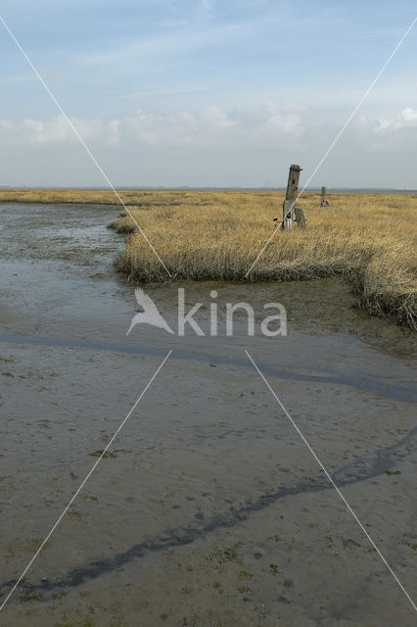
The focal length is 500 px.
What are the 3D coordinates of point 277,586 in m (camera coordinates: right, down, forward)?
(0.40, 1.57, 2.86)

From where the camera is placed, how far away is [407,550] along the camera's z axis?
10.4ft

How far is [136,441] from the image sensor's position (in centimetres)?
455

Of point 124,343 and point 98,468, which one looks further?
point 124,343

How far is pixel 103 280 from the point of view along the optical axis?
12578 mm

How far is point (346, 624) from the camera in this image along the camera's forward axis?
2.62 m

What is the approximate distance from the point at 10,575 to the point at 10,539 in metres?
0.33

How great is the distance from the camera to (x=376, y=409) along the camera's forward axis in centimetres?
545

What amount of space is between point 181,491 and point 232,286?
27.2 feet

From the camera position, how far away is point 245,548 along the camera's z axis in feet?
10.4

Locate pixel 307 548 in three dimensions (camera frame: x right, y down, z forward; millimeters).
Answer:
(634, 1496, 3170)

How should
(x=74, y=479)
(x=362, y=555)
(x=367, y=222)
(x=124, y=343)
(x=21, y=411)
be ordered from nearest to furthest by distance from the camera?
(x=362, y=555)
(x=74, y=479)
(x=21, y=411)
(x=124, y=343)
(x=367, y=222)

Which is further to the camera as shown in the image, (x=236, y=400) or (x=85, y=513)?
(x=236, y=400)

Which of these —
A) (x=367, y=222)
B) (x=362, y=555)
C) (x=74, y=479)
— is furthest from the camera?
(x=367, y=222)

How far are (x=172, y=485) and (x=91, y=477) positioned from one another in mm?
658

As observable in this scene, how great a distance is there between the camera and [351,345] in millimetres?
7844

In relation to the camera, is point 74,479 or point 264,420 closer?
point 74,479

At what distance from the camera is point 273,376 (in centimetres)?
645

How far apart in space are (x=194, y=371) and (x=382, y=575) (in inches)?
152

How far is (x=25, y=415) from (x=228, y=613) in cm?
308

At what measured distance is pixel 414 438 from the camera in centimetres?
475

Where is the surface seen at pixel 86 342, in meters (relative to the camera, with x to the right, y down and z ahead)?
(-1.87, 0.44, 7.63)

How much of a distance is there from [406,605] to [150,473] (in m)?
2.04
